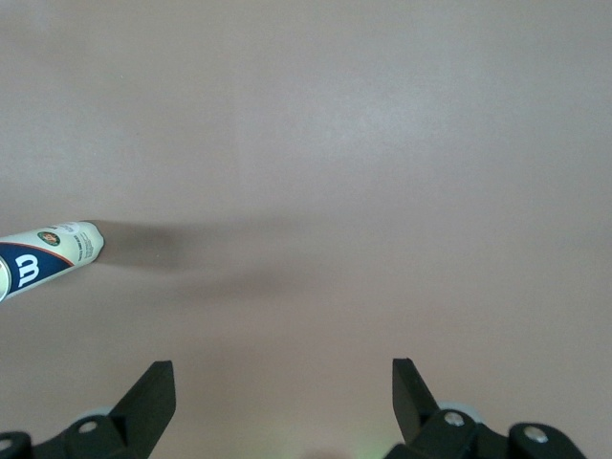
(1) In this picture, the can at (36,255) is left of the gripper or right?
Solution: Left.
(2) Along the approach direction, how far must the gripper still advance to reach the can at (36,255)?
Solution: ~0.304 m.
